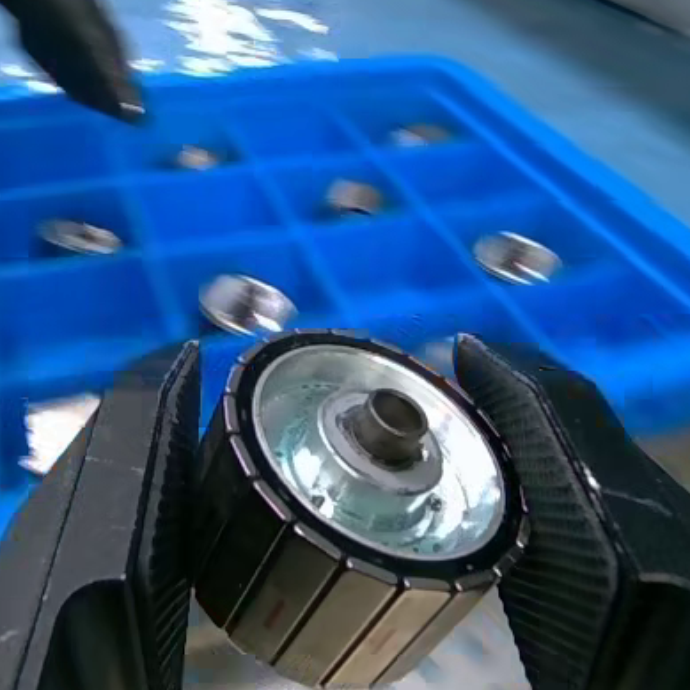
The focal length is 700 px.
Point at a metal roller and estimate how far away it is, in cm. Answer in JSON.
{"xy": [359, 502], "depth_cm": 7.2}
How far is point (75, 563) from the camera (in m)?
0.061
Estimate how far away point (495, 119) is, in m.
0.314
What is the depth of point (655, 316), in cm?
22.5
